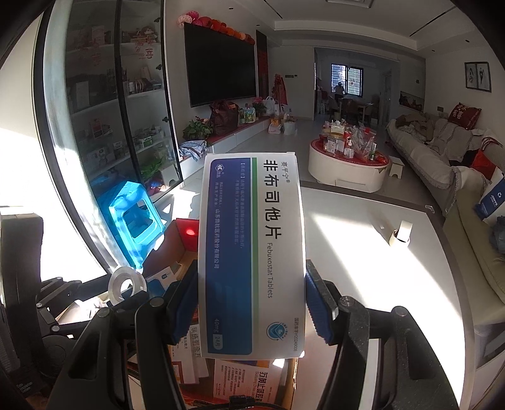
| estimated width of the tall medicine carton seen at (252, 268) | 6.1 centimetres |
